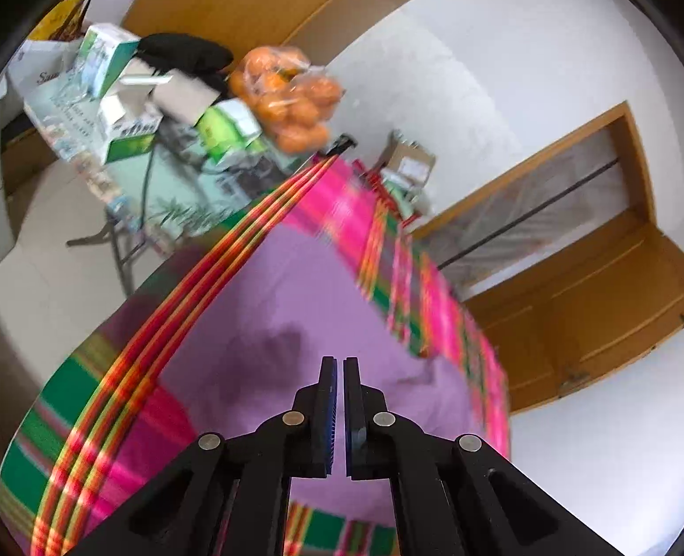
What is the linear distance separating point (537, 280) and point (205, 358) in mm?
1974

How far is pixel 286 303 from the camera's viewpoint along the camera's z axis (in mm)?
187

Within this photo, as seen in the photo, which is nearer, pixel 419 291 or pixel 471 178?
pixel 419 291

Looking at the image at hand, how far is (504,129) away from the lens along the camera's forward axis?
0.995 m

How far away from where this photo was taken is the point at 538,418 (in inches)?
42.89

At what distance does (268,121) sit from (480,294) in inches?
75.30

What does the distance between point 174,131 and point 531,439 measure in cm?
189.3

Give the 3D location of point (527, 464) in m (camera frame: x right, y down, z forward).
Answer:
(0.991, 0.974, 0.934)

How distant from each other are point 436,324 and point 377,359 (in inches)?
9.67

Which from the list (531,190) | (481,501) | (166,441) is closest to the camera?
(481,501)

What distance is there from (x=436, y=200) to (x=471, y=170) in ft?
0.823

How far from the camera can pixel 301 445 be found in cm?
6.8

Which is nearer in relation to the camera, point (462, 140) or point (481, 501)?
point (481, 501)

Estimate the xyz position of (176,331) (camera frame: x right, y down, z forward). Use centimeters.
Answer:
(-11.3, 3.4, 15.8)

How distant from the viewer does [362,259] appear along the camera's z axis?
0.372 meters

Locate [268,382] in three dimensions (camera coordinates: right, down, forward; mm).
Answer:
(-47, 66, 160)

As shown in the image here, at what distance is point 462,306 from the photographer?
612mm

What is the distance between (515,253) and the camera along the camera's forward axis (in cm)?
165.9

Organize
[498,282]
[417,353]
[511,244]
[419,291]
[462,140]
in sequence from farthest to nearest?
[498,282]
[511,244]
[462,140]
[419,291]
[417,353]

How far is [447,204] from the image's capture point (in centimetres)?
132.2

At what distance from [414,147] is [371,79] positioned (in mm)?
397

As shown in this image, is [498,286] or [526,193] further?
[498,286]

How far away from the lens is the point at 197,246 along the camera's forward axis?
200 millimetres
